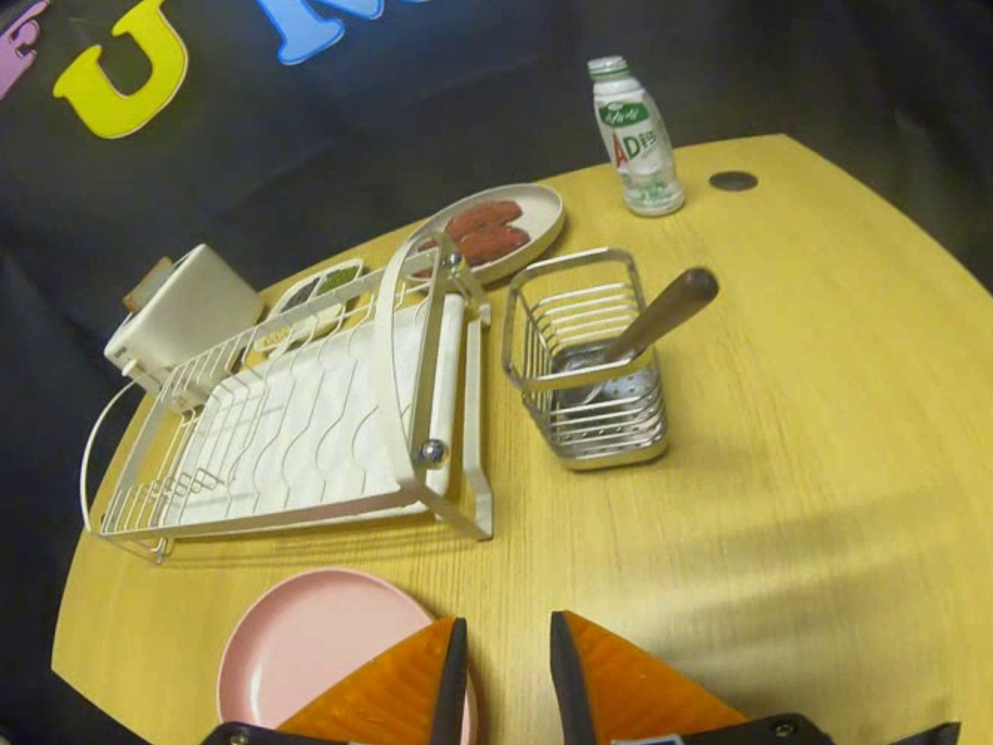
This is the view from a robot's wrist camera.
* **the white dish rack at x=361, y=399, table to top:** 126mm
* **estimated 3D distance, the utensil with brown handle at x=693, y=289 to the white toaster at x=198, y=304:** 632mm
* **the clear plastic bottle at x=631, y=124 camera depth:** 341mm
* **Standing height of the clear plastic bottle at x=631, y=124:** 183mm
